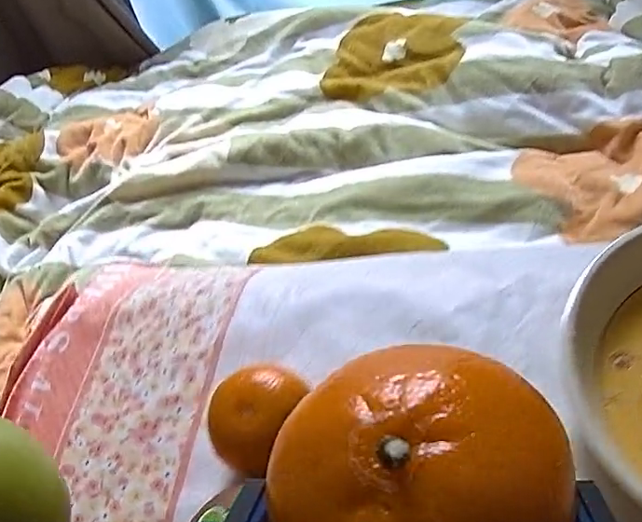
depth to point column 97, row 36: 141.8 centimetres
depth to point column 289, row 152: 82.4 centimetres
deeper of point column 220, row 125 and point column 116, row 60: point column 116, row 60
